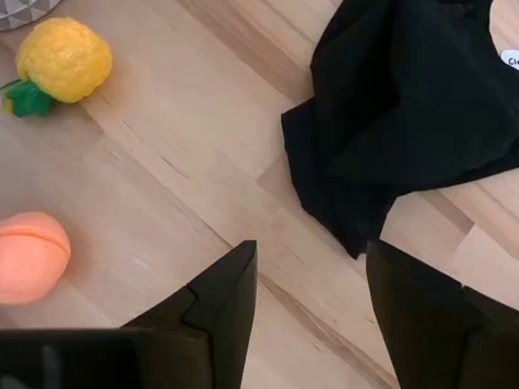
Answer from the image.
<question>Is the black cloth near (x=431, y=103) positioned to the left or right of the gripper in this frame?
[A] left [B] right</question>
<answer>B</answer>
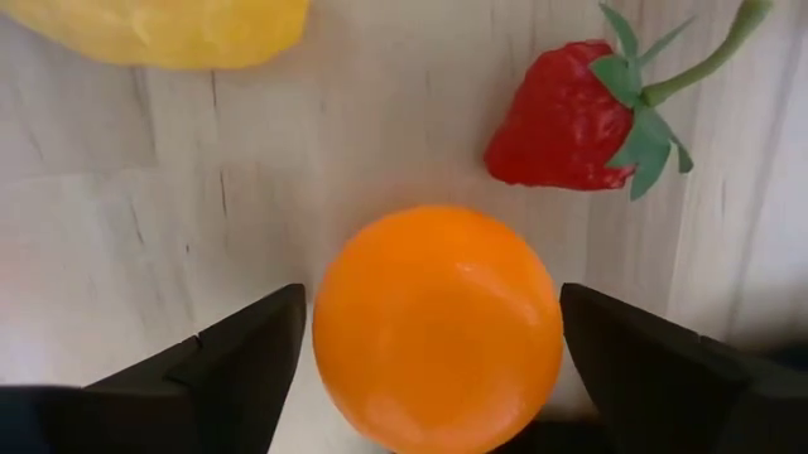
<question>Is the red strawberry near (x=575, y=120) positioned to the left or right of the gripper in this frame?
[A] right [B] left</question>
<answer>A</answer>
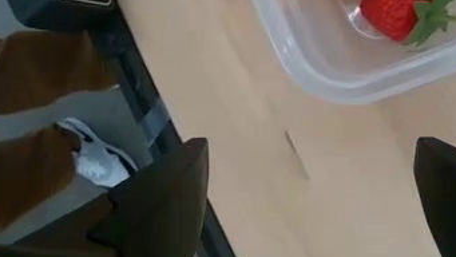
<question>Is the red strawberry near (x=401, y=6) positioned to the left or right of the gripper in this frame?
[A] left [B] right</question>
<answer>B</answer>
